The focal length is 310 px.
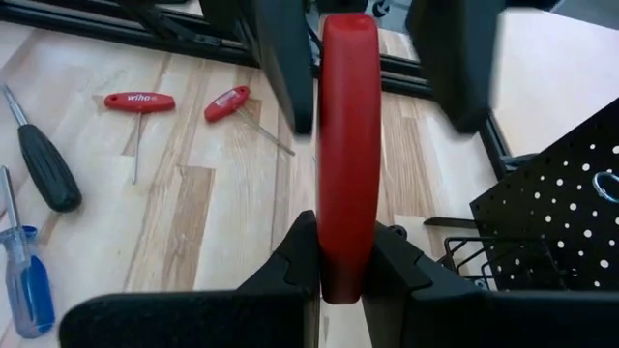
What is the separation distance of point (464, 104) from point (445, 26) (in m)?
0.03

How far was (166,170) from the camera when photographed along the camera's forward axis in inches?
13.65

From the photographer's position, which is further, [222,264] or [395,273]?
[222,264]

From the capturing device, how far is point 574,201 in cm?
27.0

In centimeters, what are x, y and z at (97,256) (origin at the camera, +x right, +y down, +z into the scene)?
(-20.0, 7.5, 28.5)

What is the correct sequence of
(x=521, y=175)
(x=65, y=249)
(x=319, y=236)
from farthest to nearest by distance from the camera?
(x=521, y=175) → (x=65, y=249) → (x=319, y=236)

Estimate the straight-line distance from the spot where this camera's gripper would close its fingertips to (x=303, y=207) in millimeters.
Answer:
256

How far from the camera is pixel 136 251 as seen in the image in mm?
295

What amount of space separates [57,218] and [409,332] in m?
0.35

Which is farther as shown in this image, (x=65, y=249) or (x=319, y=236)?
(x=65, y=249)

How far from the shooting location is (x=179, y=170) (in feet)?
1.15

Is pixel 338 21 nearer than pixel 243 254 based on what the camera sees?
Yes

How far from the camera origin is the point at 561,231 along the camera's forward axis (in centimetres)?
27.9

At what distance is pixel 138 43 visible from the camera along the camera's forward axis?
0.43 meters

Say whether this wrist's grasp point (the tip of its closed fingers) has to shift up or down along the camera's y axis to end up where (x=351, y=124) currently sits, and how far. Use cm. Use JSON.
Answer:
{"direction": "up", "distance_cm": 3.0}

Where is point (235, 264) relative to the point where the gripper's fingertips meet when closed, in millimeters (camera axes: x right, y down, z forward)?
(-89, 70, 202)

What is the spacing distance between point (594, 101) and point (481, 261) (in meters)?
0.59

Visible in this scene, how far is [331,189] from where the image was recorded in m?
0.07

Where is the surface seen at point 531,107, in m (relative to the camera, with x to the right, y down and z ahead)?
(0.427, -0.134, 0.607)

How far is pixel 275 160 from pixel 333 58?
32.2 centimetres

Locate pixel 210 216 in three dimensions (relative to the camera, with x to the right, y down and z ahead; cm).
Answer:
(-11.0, 4.3, 33.1)

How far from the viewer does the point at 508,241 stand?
1.093ft

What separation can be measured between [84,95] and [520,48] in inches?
34.63

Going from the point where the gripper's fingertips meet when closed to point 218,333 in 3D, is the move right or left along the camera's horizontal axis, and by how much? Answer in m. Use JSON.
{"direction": "left", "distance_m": 0.021}

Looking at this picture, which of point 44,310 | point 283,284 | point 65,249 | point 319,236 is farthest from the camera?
point 65,249

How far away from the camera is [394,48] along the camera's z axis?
58.4cm

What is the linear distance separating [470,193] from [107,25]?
55.4 cm
